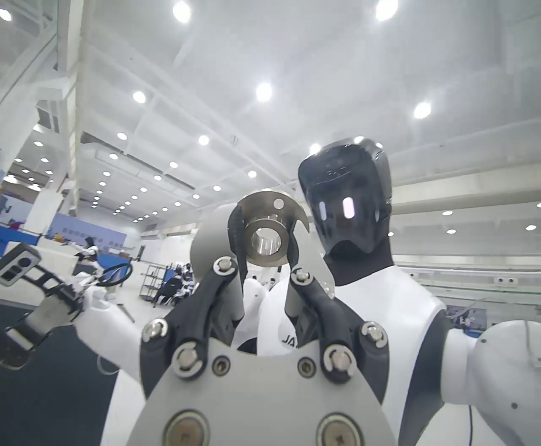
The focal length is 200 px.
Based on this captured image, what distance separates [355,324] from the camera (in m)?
0.077

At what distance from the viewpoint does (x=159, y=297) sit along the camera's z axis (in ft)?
17.327

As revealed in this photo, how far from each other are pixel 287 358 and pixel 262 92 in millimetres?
4129

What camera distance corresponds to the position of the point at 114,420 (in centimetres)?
137.6

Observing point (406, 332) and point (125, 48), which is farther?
point (125, 48)

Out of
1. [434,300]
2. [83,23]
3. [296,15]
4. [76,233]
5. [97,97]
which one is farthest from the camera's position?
[76,233]

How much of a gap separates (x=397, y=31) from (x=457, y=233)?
4.785 metres

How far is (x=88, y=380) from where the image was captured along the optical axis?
33.33 inches

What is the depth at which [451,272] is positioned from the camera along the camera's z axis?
498.1cm

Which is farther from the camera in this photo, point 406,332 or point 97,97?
point 97,97

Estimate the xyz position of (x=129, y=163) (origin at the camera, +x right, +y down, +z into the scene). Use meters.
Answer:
(-4.350, -2.008, 6.359)

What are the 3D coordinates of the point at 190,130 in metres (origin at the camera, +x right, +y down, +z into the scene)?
(-1.658, -2.164, 4.527)

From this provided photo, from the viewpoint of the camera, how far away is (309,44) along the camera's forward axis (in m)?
2.659

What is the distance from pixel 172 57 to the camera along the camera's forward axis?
3130 millimetres

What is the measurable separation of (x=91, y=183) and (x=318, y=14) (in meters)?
8.384

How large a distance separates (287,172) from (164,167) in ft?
12.493

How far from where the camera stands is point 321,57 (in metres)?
2.775

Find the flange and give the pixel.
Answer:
[271, 219]
